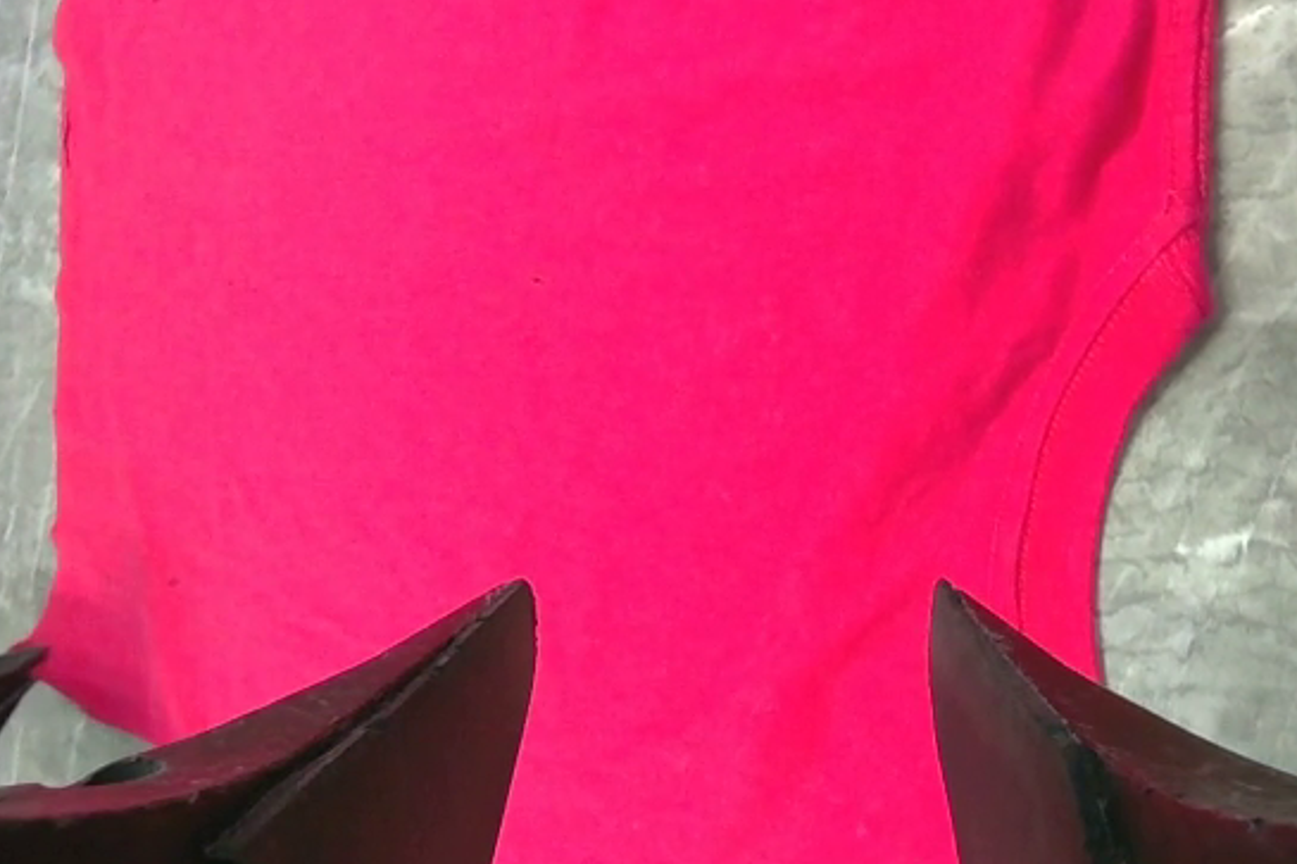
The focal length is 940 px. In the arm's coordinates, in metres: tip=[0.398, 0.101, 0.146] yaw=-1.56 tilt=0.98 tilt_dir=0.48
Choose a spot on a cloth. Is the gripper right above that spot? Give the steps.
Cloth: pixel (724, 286)
Spot straight below the gripper: (1010, 541)
Gap right in the picture ≈ -0.094 m
Gap up in the picture ≈ 0.077 m
Picture right, in the arm's axes = (cos(yaw), sin(yaw)) = (cos(-1.56), sin(-1.56)) = (0.011, -1.000)
Picture up, in the arm's axes = (-sin(yaw), cos(yaw)) = (1.000, 0.011)
Move = gap right × picture right + gap up × picture up = -0.094 × (0.011, -1.000) + 0.077 × (1.000, 0.011) = (0.076, 0.095) m
Goal = tip + move = (0.398, 0.101) + (0.076, 0.095) = (0.474, 0.196) m
Distance to move = √(0.076² + 0.095²) = 0.122 m
Lined up (within 0.02 m)? 0.122 ≥ 0.02, so no
